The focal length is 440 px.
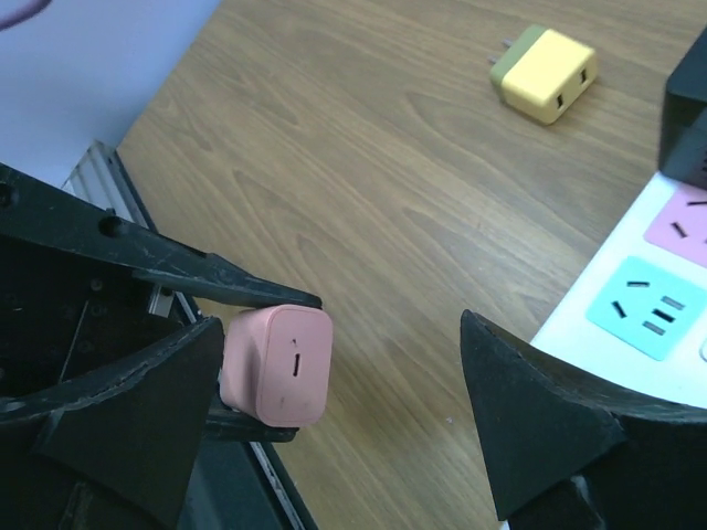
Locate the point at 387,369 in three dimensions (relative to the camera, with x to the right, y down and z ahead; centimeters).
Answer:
(1.9, 6.2, 26.7)

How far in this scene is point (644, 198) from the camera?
0.19 m

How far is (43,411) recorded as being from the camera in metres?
0.07

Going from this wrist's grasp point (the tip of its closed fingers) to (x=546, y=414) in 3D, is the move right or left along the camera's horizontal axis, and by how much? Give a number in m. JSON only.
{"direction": "right", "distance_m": 0.041}

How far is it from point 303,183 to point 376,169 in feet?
0.23

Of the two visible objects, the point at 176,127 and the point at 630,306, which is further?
the point at 176,127

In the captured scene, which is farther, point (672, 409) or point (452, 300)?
point (452, 300)

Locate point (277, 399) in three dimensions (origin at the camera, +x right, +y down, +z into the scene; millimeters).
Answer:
(-27, 46, 154)

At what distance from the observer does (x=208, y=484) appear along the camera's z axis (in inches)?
12.46

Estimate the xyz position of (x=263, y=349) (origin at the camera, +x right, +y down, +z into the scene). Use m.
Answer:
(-0.032, 0.029, 0.154)

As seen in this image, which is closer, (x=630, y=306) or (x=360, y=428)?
(x=630, y=306)

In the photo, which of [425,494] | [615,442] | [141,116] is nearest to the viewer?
[615,442]

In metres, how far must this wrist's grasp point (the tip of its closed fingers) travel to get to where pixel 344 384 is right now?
0.14

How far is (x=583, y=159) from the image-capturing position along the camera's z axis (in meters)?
0.24

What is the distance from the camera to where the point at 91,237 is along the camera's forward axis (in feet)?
0.50

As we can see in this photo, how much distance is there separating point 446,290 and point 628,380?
0.355 feet

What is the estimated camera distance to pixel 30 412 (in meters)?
0.07

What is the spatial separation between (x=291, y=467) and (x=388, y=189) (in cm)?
19.8

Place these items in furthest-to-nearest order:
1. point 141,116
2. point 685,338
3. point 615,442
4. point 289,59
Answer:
point 141,116, point 289,59, point 685,338, point 615,442

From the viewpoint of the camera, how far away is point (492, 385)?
0.376 ft

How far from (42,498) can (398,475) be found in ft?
0.68

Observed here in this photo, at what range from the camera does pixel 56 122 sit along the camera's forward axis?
57.4 centimetres

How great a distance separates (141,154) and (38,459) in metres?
0.54

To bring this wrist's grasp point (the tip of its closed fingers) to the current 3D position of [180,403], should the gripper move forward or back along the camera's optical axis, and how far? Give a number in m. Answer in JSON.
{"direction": "back", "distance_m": 0.036}

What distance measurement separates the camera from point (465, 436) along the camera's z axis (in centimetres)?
23.0

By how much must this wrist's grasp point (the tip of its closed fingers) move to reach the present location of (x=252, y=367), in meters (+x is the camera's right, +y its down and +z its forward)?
(-0.032, 0.016, 0.007)

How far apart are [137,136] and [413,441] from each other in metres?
0.52
